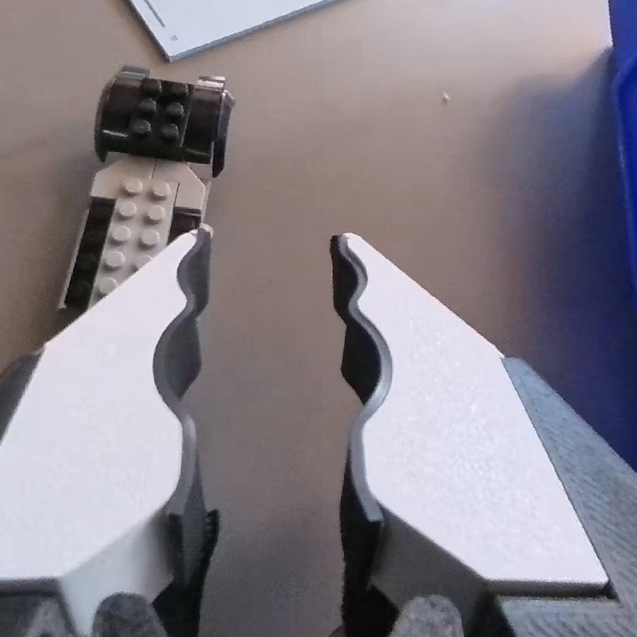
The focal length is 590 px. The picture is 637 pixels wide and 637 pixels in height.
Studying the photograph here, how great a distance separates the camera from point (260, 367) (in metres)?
0.17

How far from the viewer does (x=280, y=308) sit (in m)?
0.18

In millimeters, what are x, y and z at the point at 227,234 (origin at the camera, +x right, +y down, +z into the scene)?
(-29, -27, 184)

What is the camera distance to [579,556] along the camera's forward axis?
0.07m

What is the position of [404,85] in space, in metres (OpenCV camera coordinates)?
(0.030, -0.086, 0.216)

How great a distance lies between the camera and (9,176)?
0.591ft

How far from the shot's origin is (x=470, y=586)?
0.07m

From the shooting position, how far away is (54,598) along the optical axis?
62 mm

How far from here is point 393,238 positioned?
0.19 metres

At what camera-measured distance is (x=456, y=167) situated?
0.21 meters

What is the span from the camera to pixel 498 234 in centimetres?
19.8
